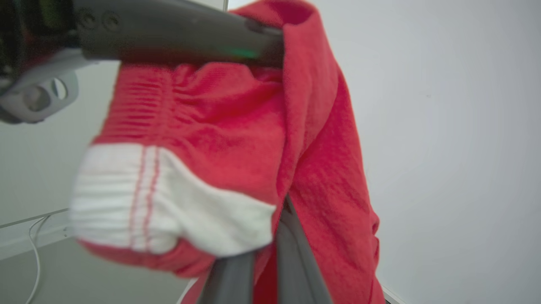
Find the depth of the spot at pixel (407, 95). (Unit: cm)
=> Its depth is about 50.8 cm.
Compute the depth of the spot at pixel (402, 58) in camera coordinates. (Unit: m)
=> 0.498 m or so.
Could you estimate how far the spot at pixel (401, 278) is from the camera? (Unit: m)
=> I'd estimate 0.611 m.
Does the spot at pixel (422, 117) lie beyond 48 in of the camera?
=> No.
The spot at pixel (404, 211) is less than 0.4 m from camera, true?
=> No.
